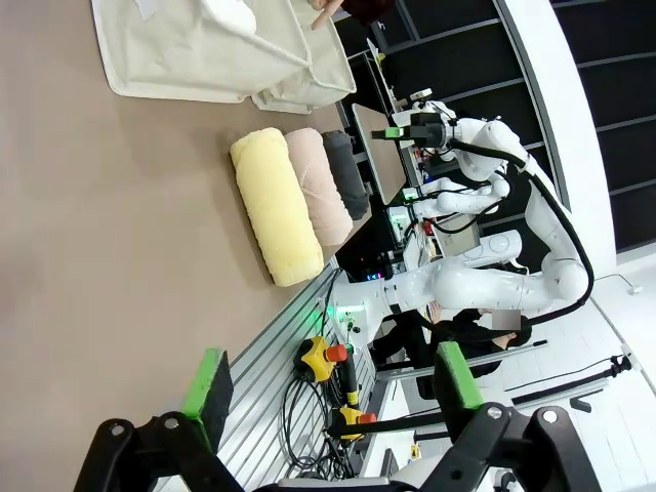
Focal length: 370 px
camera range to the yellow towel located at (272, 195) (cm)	47.5
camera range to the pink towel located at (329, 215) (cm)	65.5
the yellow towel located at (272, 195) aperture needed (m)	0.078
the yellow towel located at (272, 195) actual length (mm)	208
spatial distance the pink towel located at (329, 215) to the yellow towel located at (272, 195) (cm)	19.6
